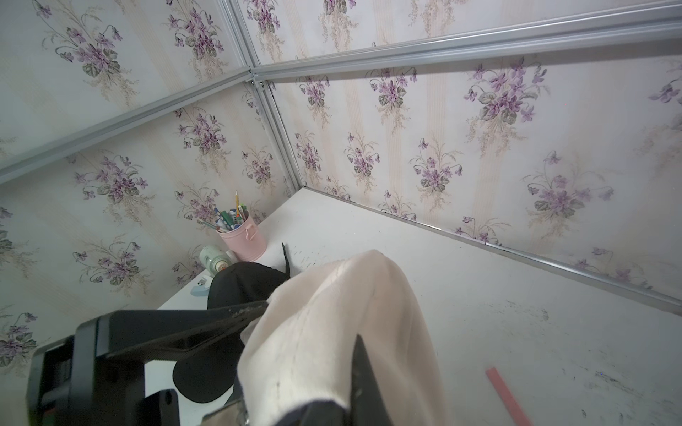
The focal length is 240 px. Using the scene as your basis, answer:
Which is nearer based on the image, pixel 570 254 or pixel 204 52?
pixel 570 254

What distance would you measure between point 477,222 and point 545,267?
0.149 m

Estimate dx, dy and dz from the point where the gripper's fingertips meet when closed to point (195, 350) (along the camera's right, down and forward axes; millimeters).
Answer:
(-100, 37, 66)

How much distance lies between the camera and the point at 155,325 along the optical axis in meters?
0.129

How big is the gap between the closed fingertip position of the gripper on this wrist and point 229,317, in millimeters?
86

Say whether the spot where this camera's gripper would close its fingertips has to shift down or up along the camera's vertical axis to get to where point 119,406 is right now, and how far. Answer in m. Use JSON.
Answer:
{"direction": "down", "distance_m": 0.035}

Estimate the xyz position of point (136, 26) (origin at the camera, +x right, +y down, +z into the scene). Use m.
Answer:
(-0.455, -0.379, 0.524)

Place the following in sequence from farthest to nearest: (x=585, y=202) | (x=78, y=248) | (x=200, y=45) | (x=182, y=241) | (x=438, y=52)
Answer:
(x=182, y=241) > (x=200, y=45) > (x=78, y=248) > (x=585, y=202) > (x=438, y=52)

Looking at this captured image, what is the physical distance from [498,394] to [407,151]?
0.461 meters

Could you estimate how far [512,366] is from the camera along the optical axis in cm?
37.6

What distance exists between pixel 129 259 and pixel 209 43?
1.867ft

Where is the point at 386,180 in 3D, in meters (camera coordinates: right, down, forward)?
(0.122, -0.082, 0.676)

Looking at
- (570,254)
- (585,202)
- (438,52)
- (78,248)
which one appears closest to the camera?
(438,52)

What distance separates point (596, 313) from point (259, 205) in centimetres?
89.0

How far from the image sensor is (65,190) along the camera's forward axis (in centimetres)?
50.8

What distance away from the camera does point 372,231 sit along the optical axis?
66.3 centimetres

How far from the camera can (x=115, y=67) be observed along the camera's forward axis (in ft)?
1.696

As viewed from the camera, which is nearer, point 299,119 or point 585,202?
point 585,202

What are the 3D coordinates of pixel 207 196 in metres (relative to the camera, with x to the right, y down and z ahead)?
(-0.415, -0.043, 0.730)

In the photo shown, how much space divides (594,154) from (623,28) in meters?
0.176

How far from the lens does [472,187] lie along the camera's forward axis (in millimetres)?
534

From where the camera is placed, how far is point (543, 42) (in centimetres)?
31.2

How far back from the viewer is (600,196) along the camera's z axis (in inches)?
15.98

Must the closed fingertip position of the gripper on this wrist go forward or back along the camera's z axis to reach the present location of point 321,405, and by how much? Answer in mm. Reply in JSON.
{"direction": "back", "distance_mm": 33}

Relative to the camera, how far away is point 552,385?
349 mm

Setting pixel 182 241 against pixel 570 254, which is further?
pixel 182 241

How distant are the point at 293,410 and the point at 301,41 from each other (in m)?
0.689
